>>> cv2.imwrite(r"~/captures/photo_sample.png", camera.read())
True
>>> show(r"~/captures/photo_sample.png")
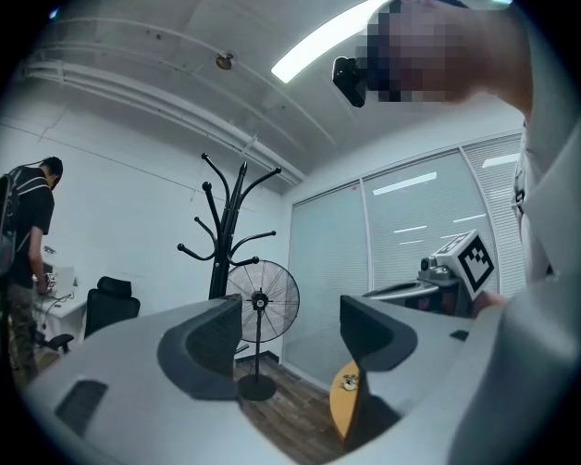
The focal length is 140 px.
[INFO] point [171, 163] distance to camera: 4 ft
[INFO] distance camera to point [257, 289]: 4 ft
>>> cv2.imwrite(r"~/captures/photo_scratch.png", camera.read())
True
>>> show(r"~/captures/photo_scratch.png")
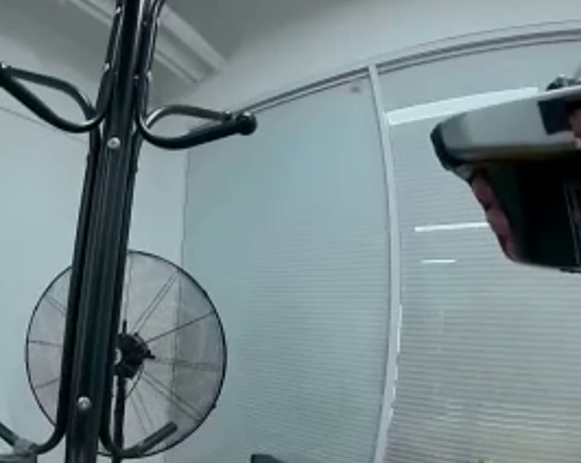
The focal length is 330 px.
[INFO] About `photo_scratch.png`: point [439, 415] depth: 4 ft
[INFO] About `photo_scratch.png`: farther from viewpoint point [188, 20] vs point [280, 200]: Point [188, 20]
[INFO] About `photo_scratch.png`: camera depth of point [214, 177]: 6 ft
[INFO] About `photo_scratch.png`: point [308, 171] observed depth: 5 ft
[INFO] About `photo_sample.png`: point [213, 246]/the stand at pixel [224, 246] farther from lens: Point [213, 246]
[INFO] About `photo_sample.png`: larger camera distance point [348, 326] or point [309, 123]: Point [309, 123]
